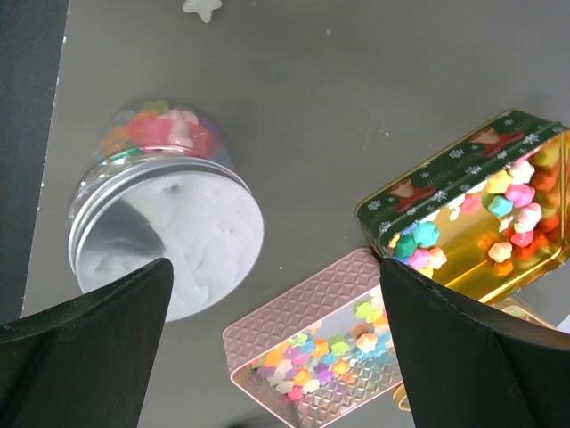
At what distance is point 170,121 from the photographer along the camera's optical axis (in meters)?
0.19

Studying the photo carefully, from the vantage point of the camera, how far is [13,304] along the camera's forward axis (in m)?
0.28

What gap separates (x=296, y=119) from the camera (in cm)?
25.3

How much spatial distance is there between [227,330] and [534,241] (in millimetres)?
342

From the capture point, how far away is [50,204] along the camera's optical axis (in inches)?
9.30

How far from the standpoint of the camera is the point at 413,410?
0.368 feet

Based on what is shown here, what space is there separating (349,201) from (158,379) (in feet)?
0.87

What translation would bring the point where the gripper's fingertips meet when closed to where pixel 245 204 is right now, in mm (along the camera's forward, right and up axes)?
(10, -14, 26)

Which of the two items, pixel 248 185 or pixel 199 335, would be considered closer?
pixel 248 185

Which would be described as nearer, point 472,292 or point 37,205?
point 37,205

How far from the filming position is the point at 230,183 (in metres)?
0.15

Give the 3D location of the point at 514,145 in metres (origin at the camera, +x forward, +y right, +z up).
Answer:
(0.266, 0.177, 0.055)

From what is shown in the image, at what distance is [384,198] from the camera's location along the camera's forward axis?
29.7cm

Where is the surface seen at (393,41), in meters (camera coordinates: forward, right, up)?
(0.243, 0.076, 0.123)

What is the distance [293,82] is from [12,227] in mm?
224

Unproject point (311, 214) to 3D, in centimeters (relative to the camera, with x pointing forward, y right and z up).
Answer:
(30.1, 2.3, 0.2)

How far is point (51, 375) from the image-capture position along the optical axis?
0.07 meters

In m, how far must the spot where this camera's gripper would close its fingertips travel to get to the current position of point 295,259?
0.17

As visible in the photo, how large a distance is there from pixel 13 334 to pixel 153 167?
0.274ft

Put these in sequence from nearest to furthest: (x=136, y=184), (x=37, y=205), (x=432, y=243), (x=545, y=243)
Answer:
(x=136, y=184) < (x=37, y=205) < (x=432, y=243) < (x=545, y=243)

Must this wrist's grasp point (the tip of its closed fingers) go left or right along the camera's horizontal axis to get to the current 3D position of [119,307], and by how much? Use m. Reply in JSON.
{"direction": "left", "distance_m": 0.044}

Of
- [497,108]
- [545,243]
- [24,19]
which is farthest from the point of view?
[545,243]

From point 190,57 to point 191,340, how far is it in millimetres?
255

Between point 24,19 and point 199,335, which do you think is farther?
point 199,335

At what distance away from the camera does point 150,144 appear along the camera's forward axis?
179 millimetres

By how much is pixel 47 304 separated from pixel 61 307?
233 mm

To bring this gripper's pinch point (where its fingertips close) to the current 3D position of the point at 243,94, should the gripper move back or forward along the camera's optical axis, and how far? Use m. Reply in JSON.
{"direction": "forward", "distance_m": 0.085}
